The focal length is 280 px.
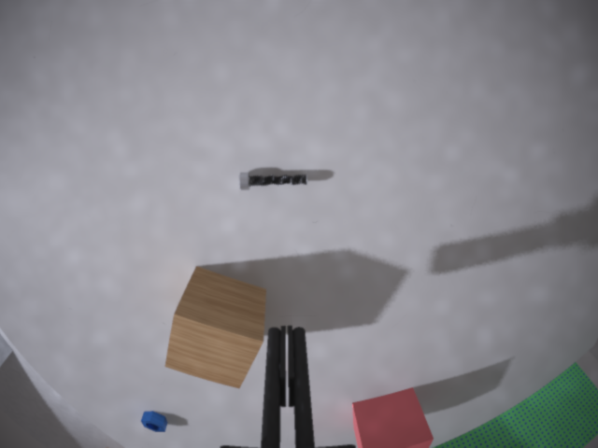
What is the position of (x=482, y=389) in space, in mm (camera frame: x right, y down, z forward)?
(229, 204, 258)

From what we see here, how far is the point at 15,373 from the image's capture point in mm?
1208

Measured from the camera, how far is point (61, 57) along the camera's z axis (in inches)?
4.17

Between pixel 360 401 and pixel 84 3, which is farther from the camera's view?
pixel 360 401

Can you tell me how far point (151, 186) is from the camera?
0.143m

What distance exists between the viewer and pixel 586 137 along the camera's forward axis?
14.5 centimetres

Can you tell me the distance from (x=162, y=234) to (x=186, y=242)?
1.6 centimetres

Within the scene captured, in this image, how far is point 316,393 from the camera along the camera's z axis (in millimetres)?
220

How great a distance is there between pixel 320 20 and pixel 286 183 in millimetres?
87

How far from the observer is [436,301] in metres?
0.188

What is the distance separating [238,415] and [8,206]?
0.910 ft

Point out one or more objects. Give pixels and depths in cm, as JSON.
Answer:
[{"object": "cube", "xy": [217, 329], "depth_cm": 12.6}, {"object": "bolt", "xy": [269, 180], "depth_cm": 14.0}, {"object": "nut", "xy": [154, 419], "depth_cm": 22.0}, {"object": "block", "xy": [391, 422], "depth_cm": 20.2}]

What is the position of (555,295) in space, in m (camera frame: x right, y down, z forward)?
(0.274, 0.076, 0.209)

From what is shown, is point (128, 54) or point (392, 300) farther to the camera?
point (392, 300)

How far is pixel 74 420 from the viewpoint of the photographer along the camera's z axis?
1.417m

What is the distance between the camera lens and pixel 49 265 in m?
0.157

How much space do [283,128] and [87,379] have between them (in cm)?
31.1
